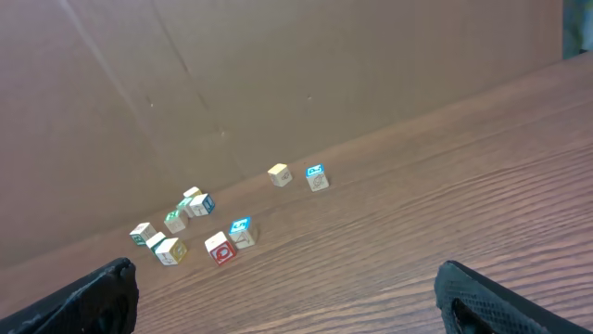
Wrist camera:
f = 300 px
How long is a straight line from the fingertips to the white cube at <316, 172>?
A) 138 mm
B) 391 mm
C) 232 mm
B
What's the approach-axis offset to the cream cube at <171, 250> from the fingertips?
A) 292 mm
B) 147 mm
A
From the jaws, how far left or right is the cream cube at <171, 250>?
A) 190 mm to the left
B) 190 mm to the right
A
